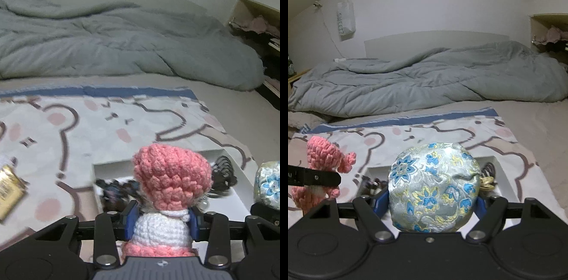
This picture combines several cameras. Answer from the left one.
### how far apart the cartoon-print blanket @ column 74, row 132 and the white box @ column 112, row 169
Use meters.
About 0.144 m apart.

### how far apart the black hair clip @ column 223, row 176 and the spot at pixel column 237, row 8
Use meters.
About 1.494 m apart.

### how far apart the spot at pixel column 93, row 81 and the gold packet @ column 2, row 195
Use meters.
About 0.477 m apart.

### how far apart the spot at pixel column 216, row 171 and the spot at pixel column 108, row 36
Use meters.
About 0.686 m apart.

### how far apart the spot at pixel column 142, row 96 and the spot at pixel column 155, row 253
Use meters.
About 0.524 m apart.

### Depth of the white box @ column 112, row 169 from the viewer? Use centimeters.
Depth: 32.8 cm.

